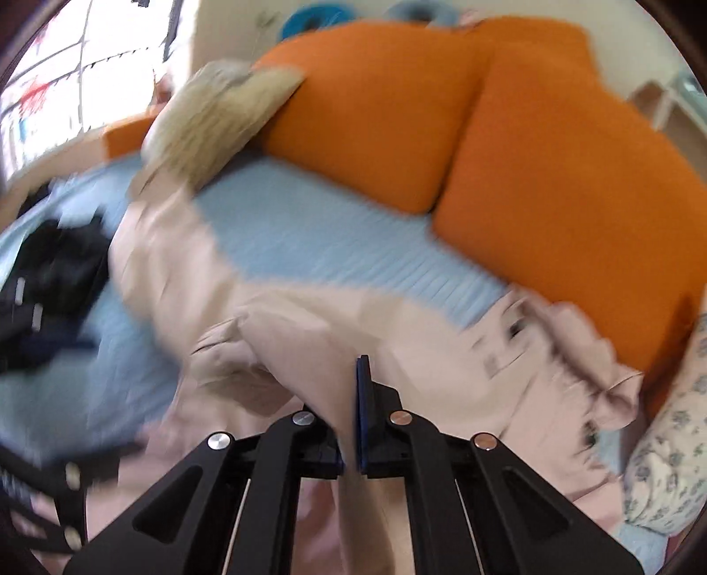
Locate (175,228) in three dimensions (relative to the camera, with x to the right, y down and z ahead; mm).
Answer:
(-253, -95, 318)

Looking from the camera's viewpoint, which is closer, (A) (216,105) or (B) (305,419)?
(B) (305,419)

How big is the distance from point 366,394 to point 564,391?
0.346 metres

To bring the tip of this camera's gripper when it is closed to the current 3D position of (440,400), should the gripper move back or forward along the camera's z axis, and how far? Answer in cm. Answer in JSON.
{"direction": "forward", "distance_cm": 10.9}

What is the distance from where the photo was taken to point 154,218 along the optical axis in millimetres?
308

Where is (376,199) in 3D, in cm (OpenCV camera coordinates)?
(4.4, -18.2, 49.8)

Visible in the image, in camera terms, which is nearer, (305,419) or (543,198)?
(305,419)

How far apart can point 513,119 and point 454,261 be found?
0.259 meters

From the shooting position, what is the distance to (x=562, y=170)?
10.33 inches

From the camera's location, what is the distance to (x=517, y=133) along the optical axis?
0.289 metres

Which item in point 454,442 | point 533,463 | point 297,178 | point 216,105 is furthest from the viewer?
point 297,178

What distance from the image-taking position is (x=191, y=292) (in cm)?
25.1

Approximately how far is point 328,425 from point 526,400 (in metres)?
0.279

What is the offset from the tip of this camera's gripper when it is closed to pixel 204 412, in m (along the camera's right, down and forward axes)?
(-0.128, 0.063, 0.061)

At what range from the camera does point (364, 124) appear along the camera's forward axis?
41.9 cm

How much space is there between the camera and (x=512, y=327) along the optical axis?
32.1 cm

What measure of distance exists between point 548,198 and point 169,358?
51.3cm

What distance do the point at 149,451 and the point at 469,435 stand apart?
11.30 inches

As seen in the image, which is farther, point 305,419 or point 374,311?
point 374,311

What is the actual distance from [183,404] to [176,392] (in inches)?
0.69

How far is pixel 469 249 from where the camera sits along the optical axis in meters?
0.416

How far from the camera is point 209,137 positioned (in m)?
0.394

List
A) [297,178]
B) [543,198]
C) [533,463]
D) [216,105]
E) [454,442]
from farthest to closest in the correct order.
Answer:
[297,178] > [216,105] > [543,198] > [533,463] > [454,442]

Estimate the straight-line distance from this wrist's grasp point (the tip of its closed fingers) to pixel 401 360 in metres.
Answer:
0.147

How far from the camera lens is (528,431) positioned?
0.726 feet

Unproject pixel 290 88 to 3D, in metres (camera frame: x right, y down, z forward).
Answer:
(-0.128, -0.424, 0.430)

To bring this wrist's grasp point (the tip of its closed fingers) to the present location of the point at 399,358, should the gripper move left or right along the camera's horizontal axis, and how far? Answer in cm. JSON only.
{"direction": "right", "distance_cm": 4.5}
